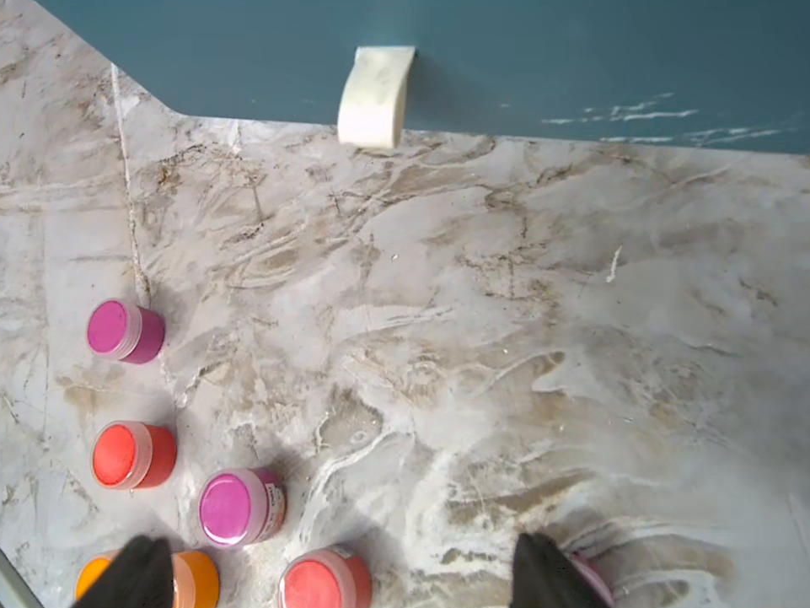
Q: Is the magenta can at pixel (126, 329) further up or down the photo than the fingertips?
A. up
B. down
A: A.
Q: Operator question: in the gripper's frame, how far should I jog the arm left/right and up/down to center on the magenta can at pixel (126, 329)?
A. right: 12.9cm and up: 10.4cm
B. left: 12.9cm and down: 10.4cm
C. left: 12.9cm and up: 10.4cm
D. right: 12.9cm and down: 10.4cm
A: B.
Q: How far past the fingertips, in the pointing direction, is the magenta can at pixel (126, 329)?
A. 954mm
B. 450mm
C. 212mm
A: C.
